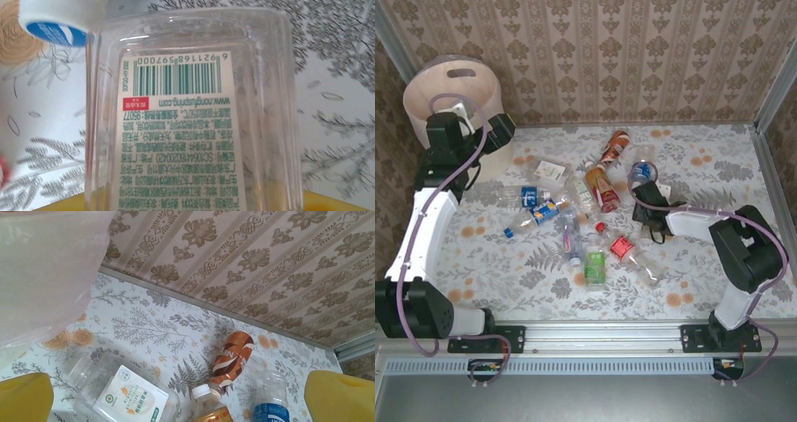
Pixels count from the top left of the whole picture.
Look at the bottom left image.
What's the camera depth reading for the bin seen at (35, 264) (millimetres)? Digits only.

136

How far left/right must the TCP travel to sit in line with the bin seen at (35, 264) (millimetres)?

76 left

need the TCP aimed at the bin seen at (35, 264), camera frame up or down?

up

